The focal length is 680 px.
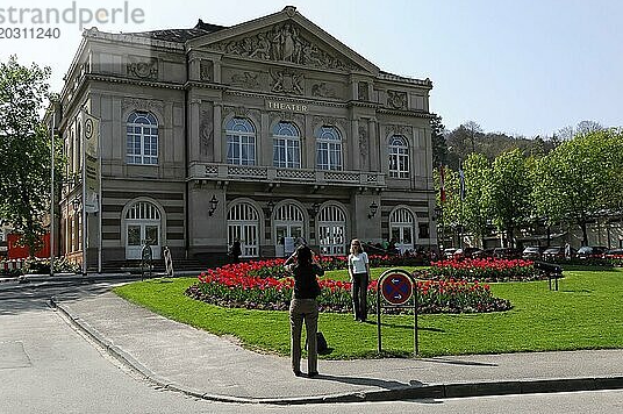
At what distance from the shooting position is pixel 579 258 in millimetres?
41655

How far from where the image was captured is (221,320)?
1702cm

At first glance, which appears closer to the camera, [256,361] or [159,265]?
[256,361]

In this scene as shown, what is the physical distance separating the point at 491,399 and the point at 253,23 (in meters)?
43.9

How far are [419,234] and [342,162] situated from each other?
958 centimetres

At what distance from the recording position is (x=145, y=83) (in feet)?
153

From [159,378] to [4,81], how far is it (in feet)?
143

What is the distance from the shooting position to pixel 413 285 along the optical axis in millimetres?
12797

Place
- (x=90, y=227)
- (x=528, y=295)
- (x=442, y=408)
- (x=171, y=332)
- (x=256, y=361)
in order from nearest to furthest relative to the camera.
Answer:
(x=442, y=408), (x=256, y=361), (x=171, y=332), (x=528, y=295), (x=90, y=227)

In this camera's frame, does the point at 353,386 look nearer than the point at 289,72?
Yes

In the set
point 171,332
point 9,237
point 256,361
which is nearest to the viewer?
point 256,361

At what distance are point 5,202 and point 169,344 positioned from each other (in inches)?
1497

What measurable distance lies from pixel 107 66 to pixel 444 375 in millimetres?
40799

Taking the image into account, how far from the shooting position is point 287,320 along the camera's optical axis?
649 inches

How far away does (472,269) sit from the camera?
2778cm

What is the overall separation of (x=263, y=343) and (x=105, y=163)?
34.4 meters

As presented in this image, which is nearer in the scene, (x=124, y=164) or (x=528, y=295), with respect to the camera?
(x=528, y=295)

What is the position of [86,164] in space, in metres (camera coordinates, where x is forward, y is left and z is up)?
(41.33, 13.55, 2.56)

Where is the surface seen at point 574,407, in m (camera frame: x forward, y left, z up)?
(8.80, -3.43, -2.61)

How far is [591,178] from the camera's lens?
65.9 metres

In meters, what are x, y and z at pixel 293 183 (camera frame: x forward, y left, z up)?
(49.48, 1.30, 1.73)

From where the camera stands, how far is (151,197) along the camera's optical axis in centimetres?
4637

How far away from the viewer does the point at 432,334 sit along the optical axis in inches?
566
